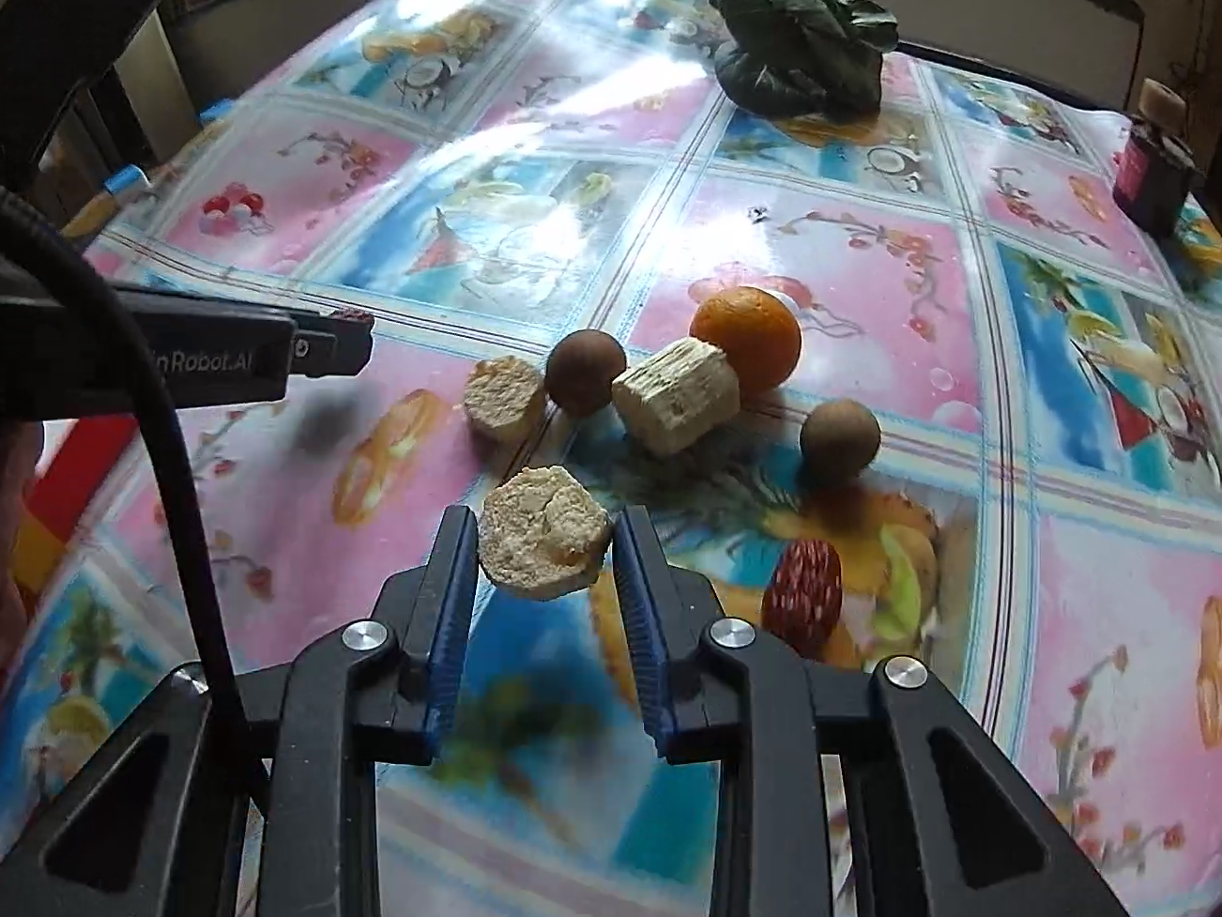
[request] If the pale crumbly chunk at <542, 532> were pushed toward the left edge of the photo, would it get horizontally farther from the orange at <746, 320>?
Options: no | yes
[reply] yes
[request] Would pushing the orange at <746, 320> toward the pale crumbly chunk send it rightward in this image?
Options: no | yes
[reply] no
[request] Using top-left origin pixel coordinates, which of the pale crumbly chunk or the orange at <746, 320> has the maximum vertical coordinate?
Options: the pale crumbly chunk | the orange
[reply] the pale crumbly chunk
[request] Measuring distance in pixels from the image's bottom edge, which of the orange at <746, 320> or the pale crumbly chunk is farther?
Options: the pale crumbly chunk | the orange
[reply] the orange
